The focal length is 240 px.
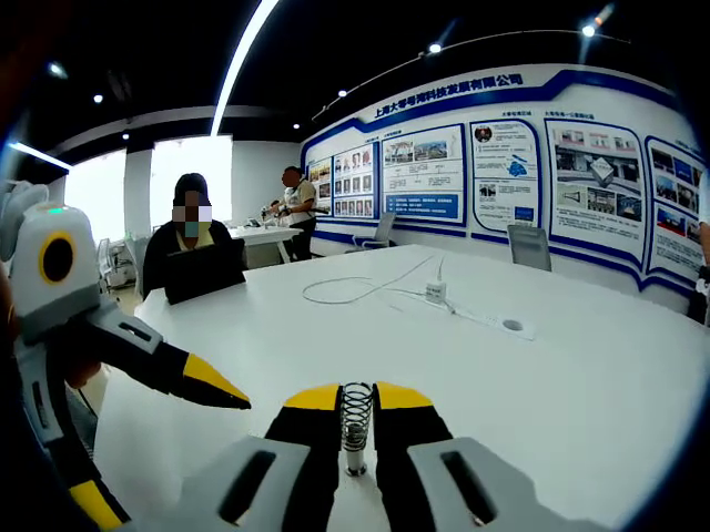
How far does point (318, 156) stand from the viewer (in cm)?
390.1

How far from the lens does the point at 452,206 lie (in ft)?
7.071

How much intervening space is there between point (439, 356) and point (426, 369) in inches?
1.38

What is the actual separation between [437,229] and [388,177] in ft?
3.100

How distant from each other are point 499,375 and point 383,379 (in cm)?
14.3

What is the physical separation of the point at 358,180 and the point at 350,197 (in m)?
0.333

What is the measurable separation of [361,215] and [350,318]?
3.056 m

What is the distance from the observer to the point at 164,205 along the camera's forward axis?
300.3 cm

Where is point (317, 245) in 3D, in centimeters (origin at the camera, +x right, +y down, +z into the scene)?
(-81.5, -56.9, 450.8)

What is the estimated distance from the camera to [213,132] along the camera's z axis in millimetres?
2928

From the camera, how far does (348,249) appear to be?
3.696m

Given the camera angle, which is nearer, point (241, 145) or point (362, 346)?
point (362, 346)

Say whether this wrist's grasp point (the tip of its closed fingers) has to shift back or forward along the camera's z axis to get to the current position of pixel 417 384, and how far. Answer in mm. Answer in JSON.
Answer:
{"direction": "forward", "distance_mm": 104}

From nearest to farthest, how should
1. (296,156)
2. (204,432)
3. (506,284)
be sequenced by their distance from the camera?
(204,432), (506,284), (296,156)

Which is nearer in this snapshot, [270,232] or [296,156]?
[270,232]

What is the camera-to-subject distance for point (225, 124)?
324.5cm

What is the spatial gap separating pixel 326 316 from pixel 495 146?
2.151 m

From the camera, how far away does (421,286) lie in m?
0.549

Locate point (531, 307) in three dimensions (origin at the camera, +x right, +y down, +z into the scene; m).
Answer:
(0.375, 0.072, 0.403)

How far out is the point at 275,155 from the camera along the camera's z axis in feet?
13.537

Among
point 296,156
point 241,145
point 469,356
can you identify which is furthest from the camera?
point 296,156

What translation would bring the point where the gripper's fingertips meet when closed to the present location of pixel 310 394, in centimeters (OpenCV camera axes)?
(-2.6, -0.9, -3.4)

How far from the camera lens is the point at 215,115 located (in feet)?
7.596

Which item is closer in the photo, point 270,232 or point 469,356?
point 469,356

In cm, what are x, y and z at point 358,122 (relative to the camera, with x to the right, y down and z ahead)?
(-0.8, -223.4, 290.6)

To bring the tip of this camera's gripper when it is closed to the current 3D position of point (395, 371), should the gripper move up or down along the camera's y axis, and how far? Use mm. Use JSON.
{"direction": "down", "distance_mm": 51}

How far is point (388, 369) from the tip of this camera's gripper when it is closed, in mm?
143
